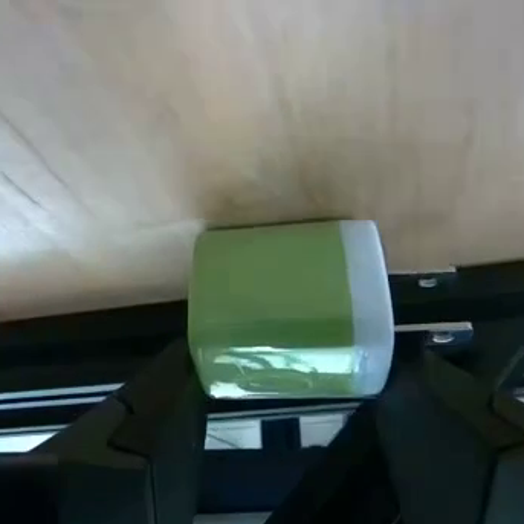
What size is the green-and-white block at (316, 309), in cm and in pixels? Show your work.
True span ≈ 3.6 cm
Edge pixels: (188, 311), (391, 308)
Span in the image = √((391 − 188)² + (311 − 308)²) = 203 px
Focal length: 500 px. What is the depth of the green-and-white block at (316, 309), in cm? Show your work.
Distance = focal length × true span ÷ span in the image = 500 × 3.6 ÷ 203 = 8.9 cm
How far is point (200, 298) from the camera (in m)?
0.091
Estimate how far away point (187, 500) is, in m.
0.080
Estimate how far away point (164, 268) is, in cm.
11.6
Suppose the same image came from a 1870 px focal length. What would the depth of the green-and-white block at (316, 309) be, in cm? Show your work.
Distance = focal length × true span ÷ span in the image = 1870 × 3.6 ÷ 203 = 33.2 cm
